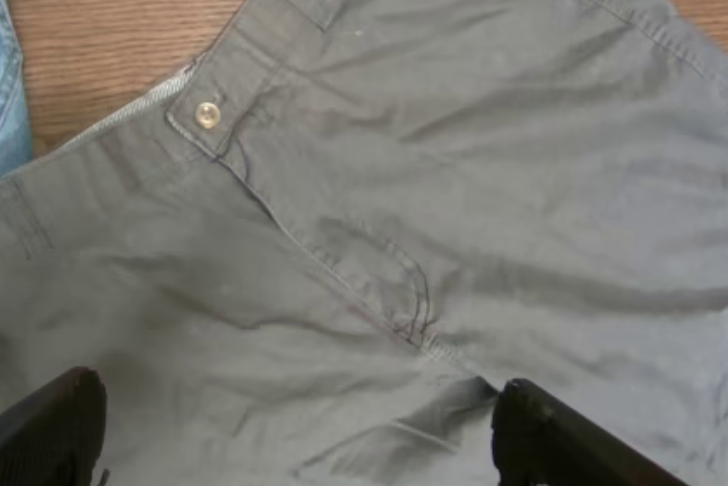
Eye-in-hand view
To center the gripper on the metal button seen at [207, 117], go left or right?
Left.
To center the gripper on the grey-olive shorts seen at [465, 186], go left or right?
Right.
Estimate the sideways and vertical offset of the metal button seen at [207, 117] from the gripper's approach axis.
5.9cm left; 3.5cm down.
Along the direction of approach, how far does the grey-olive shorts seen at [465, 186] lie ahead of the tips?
Roughly 27.4cm.
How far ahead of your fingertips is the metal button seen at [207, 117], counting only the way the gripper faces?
Roughly 26.2cm.
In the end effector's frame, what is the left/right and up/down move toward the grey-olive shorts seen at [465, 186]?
10.9cm right; 8.7cm down.
